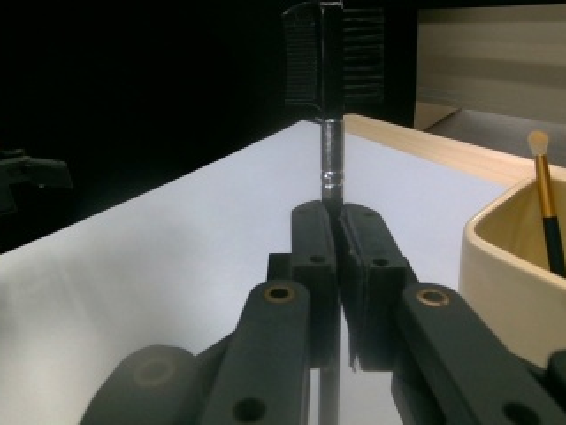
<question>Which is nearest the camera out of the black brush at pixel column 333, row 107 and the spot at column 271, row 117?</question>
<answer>the black brush at pixel column 333, row 107</answer>
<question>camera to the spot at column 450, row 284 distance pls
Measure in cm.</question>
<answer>30.5 cm</answer>
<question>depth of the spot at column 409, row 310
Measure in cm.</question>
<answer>6.4 cm</answer>
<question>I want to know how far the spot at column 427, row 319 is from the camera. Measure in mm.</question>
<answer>61 mm</answer>
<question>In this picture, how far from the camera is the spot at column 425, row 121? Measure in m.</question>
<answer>1.896 m</answer>
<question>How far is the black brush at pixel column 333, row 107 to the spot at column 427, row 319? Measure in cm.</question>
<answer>4.7 cm</answer>
